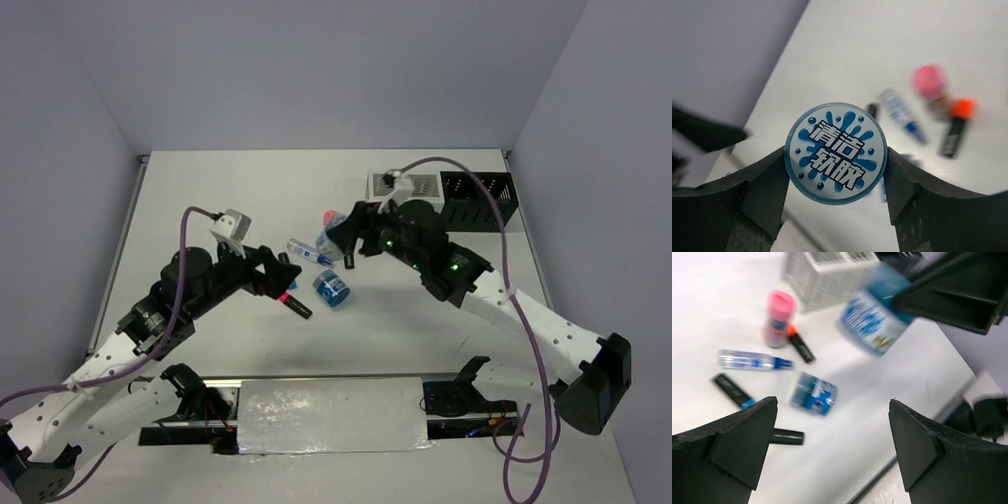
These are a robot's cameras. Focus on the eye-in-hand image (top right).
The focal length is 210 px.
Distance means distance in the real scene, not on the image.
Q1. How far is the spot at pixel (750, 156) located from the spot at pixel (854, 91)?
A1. around 388mm

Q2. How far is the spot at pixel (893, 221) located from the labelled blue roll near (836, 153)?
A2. around 48mm

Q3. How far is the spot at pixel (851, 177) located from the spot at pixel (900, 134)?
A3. around 307mm

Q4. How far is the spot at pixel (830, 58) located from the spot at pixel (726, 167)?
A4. around 488mm

